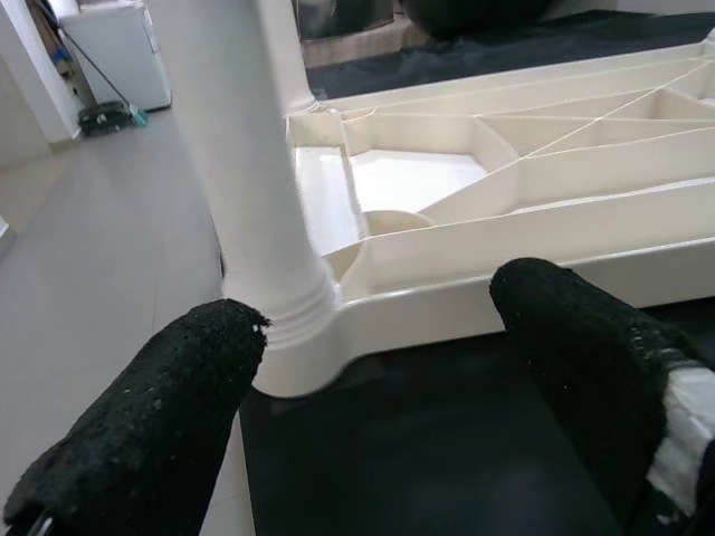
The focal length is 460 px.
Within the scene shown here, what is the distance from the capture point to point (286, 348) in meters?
0.19

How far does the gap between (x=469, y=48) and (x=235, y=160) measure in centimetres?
75.5

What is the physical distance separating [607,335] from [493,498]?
0.12 m

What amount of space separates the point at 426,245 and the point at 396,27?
1055 millimetres

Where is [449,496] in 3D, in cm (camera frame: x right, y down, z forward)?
(3.3, 8.4, 16.5)

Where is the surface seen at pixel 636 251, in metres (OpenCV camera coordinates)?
(0.103, -0.005, 0.171)

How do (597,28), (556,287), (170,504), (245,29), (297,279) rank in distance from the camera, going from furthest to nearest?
(597,28), (297,279), (245,29), (556,287), (170,504)

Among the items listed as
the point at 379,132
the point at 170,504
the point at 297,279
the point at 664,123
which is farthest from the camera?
the point at 379,132

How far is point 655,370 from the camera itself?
0.197 feet

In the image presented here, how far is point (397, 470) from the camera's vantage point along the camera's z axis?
0.579ft

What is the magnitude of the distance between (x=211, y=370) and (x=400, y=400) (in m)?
0.14

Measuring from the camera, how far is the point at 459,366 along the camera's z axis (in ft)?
0.69

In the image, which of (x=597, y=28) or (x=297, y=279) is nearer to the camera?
(x=297, y=279)

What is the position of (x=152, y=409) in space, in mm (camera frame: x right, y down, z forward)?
(-28, 20, 63)

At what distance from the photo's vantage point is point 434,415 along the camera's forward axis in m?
0.19

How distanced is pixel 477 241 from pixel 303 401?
0.10 metres

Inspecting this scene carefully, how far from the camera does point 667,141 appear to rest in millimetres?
249

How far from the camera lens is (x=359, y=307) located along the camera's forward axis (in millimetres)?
197

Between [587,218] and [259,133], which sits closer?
[259,133]

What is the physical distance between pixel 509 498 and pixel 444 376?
0.193ft

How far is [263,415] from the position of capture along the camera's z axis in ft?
0.67

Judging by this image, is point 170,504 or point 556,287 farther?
point 556,287

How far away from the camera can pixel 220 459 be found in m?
0.08
